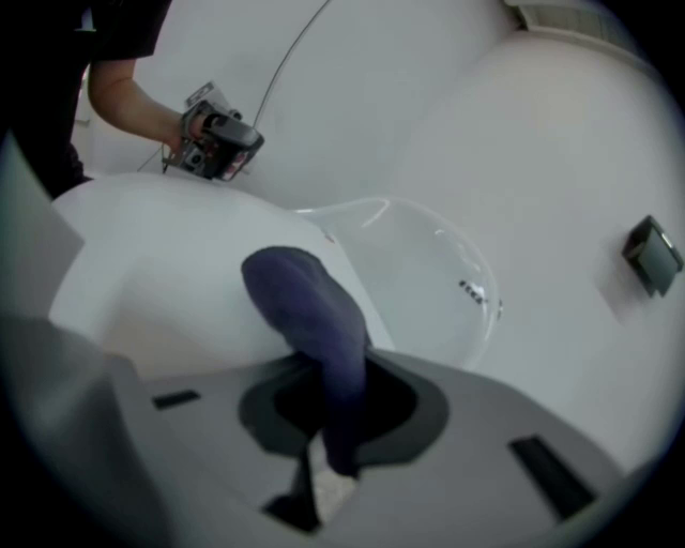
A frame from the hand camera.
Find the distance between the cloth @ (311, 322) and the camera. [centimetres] 9.2 centimetres
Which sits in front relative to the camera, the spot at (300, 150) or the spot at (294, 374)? the spot at (294, 374)
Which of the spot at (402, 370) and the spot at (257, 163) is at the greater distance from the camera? the spot at (257, 163)
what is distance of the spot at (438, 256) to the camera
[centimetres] 26.5 centimetres
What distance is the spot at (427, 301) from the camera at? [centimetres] 24.0 centimetres
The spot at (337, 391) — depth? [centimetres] 8.1 centimetres
